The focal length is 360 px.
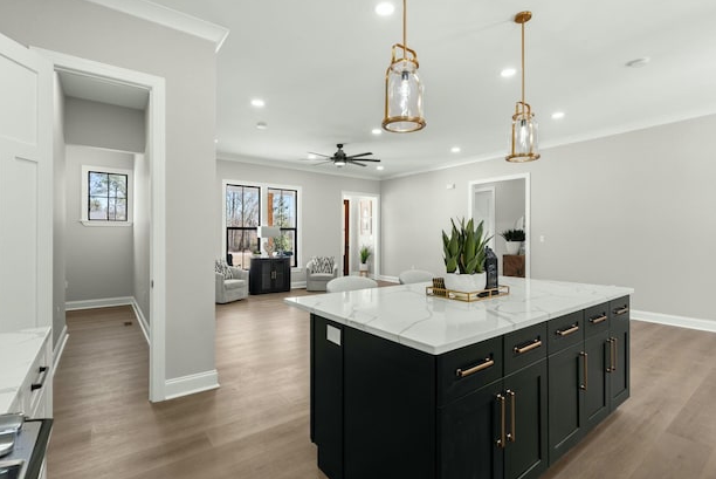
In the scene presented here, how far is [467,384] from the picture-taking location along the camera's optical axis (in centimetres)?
135

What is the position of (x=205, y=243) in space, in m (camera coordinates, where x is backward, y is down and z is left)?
(-2.88, 0.03, 1.21)

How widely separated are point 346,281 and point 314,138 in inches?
152

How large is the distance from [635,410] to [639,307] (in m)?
3.25

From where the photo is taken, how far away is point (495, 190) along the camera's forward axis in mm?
8625

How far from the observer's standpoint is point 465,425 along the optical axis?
1349 mm

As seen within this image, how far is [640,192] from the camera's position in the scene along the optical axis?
503 centimetres

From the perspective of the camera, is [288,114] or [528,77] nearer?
[528,77]

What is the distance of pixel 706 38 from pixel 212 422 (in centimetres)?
477

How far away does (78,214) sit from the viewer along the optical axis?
6016mm

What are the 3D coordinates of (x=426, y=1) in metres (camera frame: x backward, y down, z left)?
(-2.50, -1.64, -0.47)

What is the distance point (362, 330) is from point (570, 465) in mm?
1443

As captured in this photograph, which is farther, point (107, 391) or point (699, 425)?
point (107, 391)

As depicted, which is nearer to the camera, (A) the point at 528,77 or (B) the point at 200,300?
(B) the point at 200,300

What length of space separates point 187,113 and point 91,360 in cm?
262

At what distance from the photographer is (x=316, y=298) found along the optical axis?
82.7 inches

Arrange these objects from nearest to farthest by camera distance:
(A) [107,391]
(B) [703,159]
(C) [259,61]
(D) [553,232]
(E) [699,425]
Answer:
(E) [699,425] < (A) [107,391] < (C) [259,61] < (B) [703,159] < (D) [553,232]

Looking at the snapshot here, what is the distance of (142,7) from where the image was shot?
8.32 ft

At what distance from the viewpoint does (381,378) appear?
1.48 m

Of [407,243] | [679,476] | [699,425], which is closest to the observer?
[679,476]

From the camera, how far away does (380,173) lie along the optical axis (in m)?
9.23

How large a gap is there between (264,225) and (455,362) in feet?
23.5

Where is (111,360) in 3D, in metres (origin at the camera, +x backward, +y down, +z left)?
(-3.56, 1.18, 2.41)
